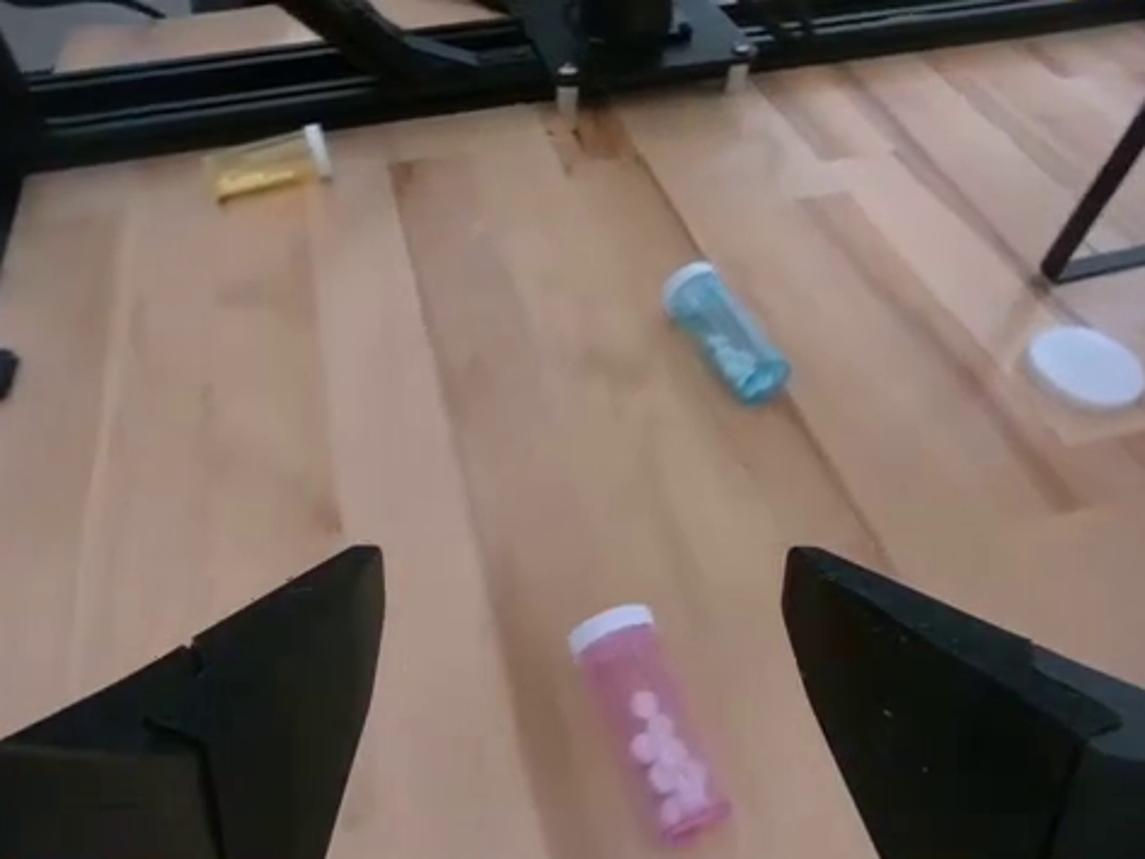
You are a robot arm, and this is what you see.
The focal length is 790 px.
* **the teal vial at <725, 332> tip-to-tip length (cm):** 6.8
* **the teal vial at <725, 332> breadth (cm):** 2.4
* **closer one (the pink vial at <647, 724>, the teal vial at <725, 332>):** pink vial
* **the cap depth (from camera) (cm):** 32.4
